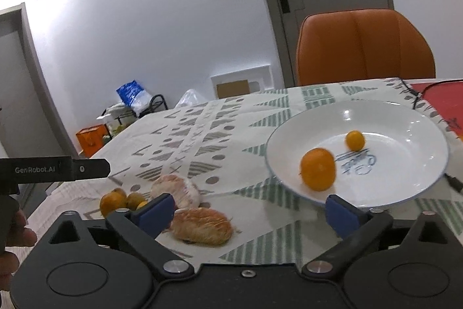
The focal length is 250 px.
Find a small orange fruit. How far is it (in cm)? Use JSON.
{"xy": [317, 166], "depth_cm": 22.5}
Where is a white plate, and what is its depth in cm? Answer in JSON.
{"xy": [404, 155], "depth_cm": 24.0}
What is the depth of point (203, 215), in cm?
22.8
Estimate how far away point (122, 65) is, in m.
1.89
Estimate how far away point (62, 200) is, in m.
0.34
